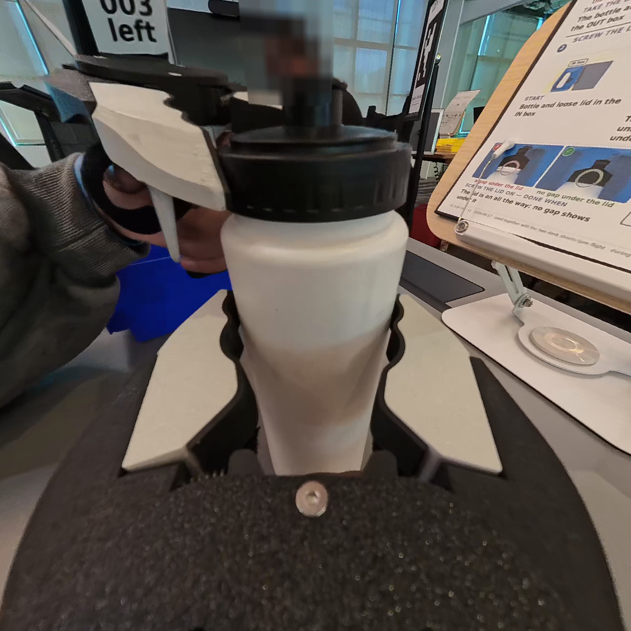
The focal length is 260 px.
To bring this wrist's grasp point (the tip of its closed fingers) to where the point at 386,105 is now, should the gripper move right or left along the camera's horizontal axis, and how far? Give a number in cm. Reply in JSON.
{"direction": "right", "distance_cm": 134.6}

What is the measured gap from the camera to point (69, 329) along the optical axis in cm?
22.2

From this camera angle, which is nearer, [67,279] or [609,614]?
[609,614]

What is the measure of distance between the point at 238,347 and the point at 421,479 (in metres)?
0.075

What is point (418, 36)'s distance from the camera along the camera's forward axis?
4.634 m

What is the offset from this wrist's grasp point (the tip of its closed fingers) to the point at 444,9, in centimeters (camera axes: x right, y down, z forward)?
(33.5, -78.2, 54.2)

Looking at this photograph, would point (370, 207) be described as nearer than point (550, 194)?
Yes

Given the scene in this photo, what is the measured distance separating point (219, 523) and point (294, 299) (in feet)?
0.194

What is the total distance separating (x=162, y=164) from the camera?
0.253ft

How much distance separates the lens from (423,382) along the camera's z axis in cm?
7.8

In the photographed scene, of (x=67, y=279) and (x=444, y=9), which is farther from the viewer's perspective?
(x=444, y=9)

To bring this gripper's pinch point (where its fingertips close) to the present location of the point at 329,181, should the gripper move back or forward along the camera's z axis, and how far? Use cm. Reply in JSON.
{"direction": "back", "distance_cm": 7.4}

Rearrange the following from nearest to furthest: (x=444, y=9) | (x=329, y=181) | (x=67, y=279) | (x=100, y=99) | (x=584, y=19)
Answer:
1. (x=329, y=181)
2. (x=100, y=99)
3. (x=67, y=279)
4. (x=584, y=19)
5. (x=444, y=9)

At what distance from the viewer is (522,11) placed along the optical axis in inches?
182.13

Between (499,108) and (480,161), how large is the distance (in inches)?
2.24

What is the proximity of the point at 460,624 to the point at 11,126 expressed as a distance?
5.543 metres

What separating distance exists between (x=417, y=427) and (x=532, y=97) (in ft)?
1.149

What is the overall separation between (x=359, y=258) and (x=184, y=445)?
0.067 m

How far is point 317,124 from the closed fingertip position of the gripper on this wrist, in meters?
0.079

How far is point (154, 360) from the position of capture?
8.4cm

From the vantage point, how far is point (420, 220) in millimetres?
2369

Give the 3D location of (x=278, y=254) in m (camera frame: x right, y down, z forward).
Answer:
(-0.011, -0.018, 0.079)

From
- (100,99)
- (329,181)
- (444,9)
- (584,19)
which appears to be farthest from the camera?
(444,9)

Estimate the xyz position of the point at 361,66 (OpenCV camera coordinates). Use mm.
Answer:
(785, -4300, 4567)

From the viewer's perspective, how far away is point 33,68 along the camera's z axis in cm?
325.6

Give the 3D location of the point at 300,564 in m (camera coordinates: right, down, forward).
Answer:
(-0.002, 0.039, 0.042)

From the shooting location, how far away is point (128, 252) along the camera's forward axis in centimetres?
21.0
